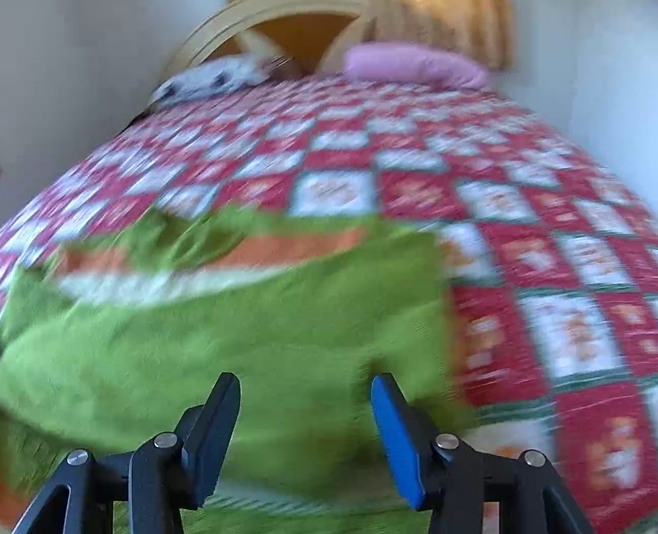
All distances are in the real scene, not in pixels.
Between the spot at pixel (547,313) and the spot at pixel (87,260), the distance is 42.1 cm.
By my estimate, the spot at pixel (512,165) is 39.8 cm from the camera.
The depth of the spot at pixel (87,260) is 26.0 cm.
